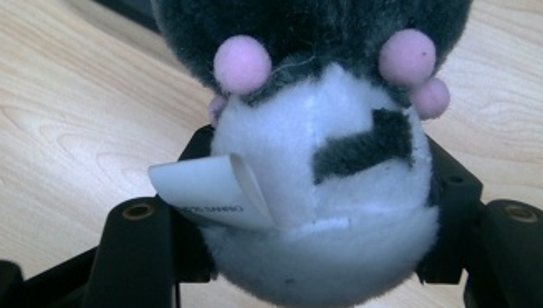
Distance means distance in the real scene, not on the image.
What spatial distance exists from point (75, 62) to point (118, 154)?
0.233 ft

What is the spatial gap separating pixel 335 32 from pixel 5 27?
0.28m

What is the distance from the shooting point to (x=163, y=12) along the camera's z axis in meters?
0.07

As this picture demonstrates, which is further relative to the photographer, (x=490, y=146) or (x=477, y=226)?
(x=490, y=146)

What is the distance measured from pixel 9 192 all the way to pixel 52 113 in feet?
0.21

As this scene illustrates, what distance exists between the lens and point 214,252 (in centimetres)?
7.6

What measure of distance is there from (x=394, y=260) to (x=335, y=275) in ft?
0.04

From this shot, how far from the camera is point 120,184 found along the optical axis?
24.9 centimetres

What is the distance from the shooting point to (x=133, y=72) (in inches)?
9.69

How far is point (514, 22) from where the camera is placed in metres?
0.23

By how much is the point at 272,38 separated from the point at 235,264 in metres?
0.04

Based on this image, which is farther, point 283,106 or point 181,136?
point 181,136

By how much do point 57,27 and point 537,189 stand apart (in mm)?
346

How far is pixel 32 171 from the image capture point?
9.91 inches

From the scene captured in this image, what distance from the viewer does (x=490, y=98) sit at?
0.24 metres

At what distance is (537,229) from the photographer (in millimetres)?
66

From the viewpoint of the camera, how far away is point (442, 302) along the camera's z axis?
24.4 cm

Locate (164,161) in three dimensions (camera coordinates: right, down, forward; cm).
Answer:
(-7.3, 0.5, 24.7)

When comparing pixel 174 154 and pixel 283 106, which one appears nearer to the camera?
pixel 283 106

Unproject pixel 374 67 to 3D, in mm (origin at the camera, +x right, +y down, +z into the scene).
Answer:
(17, -15, 60)

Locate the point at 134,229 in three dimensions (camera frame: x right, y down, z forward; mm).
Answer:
(-26, 14, 69)
